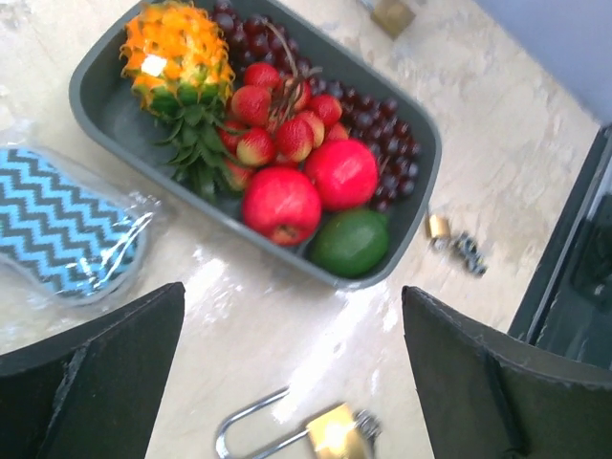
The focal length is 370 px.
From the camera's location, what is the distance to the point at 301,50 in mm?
448

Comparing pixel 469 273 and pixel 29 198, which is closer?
pixel 29 198

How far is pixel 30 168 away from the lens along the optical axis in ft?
0.983

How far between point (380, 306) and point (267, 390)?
0.153 metres

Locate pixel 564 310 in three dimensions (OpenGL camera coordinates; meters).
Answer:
(0.346, -0.107, -0.505)

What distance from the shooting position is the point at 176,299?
4.94 inches

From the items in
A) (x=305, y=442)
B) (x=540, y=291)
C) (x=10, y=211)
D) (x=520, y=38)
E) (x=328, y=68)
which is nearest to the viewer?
(x=10, y=211)

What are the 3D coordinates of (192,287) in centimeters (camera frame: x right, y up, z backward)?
(-11.7, -5.4, -36.5)

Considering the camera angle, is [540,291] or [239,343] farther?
[540,291]

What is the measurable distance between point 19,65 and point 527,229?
64.6 centimetres

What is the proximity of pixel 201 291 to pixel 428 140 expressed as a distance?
0.310 m

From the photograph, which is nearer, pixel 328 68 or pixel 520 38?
pixel 328 68

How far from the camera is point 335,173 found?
1.213ft

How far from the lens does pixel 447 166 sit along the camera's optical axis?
1.690ft

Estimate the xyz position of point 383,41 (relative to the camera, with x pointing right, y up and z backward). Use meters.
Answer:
(0.106, 0.281, -0.544)

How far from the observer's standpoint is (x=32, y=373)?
0.061 meters

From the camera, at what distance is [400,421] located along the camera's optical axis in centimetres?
39.3

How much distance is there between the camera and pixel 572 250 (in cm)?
54.8

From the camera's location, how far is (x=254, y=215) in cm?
34.1

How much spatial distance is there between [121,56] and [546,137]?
24.36 inches

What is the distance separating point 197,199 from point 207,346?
14.1 centimetres

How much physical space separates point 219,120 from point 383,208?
0.203 metres

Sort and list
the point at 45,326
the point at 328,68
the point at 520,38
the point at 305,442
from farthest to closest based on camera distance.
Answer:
the point at 520,38 → the point at 328,68 → the point at 305,442 → the point at 45,326
